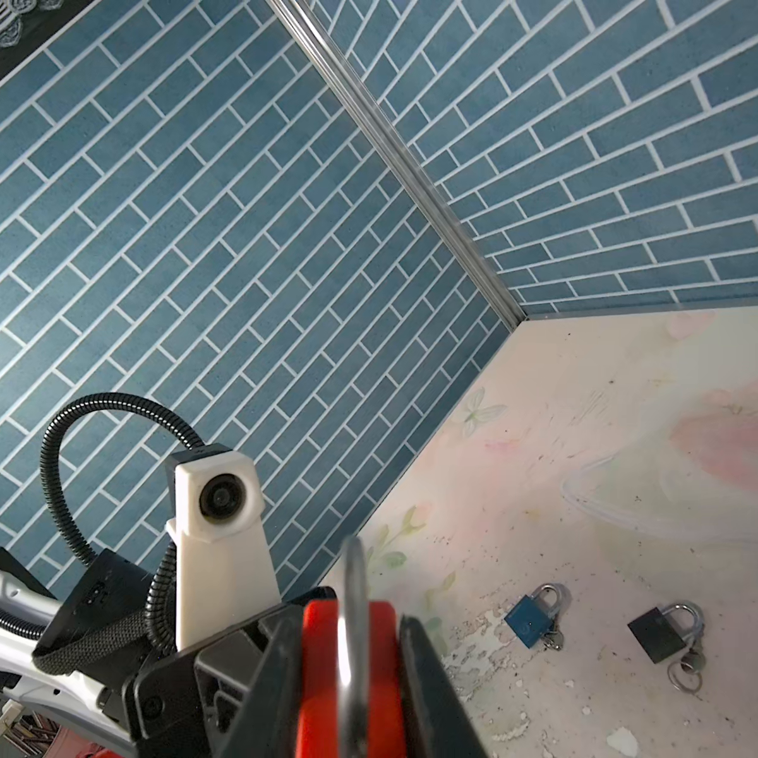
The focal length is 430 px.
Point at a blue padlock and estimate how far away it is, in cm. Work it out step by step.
Pixel: (530, 619)
Edges: (532, 646), (537, 588)
Size in pixels = √((537 − 532)² + (646 − 588)²) = 58 px
Real size ≈ 5.6 cm
Distance from the camera = focal length × real size ÷ size in pixels = 430 × 5.6 ÷ 58 = 41.5 cm
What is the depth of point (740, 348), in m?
0.478
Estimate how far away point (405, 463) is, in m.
0.872
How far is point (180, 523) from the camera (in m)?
0.190
